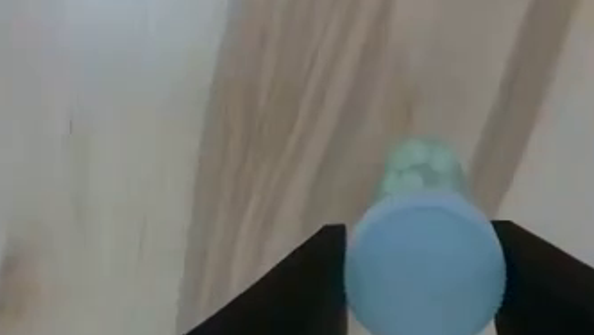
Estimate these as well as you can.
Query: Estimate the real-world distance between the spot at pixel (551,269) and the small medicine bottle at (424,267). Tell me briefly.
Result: Best guess: 1.8 cm.
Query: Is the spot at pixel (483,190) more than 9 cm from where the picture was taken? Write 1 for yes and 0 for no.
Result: 1
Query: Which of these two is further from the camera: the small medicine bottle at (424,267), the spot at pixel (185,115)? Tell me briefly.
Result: It would be the spot at pixel (185,115).
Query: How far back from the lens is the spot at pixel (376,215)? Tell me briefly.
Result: About 8.7 cm.
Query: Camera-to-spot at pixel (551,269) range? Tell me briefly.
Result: It's 7.9 cm away.
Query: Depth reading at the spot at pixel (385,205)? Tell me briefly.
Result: About 8.8 cm from the camera.
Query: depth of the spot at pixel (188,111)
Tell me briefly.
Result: Its depth is about 17.8 cm.
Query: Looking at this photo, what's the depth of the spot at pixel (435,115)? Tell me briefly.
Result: Close to 17.9 cm.
